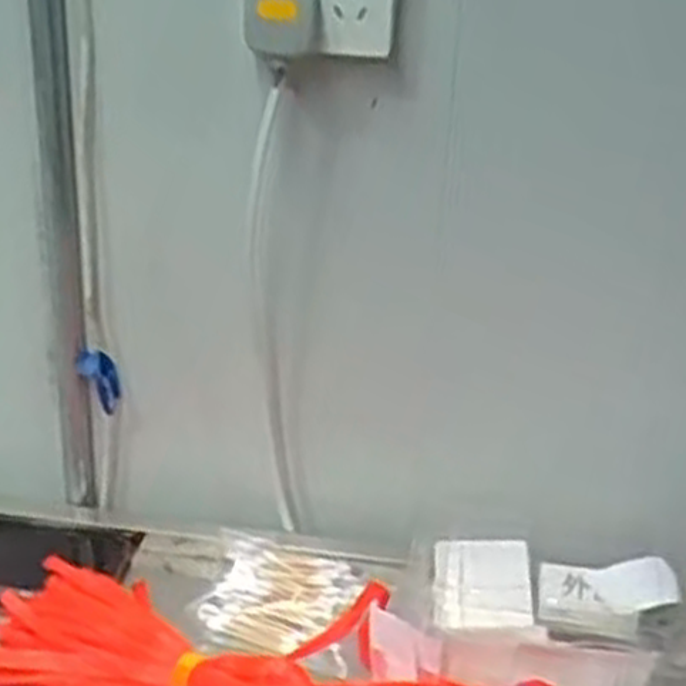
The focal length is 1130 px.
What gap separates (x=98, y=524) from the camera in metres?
0.809

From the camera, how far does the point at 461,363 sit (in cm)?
73.4

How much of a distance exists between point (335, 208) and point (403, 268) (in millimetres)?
57

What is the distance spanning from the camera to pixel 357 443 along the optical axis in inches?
30.20

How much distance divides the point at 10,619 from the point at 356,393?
268mm

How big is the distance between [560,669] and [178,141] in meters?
0.387

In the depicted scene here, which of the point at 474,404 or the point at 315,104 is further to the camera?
the point at 474,404

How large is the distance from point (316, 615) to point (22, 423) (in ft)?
0.838

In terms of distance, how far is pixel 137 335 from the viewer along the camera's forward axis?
2.492 ft

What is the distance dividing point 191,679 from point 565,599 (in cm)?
24.4

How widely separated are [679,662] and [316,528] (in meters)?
0.266

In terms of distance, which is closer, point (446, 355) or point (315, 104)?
point (315, 104)

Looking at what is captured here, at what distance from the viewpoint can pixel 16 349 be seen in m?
0.776

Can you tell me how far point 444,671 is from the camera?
0.672m

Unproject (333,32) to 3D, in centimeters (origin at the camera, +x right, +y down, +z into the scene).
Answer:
(-0.5, -17.0, 63.0)

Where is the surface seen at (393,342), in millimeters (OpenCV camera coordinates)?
(33, 0, 735)

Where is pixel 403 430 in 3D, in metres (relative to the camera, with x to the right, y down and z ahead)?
(0.040, 0.059, 0.757)

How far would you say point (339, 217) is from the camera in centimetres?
70.2

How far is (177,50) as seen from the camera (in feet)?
2.165

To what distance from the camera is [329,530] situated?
31.65 inches

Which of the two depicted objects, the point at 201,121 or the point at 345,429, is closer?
the point at 201,121
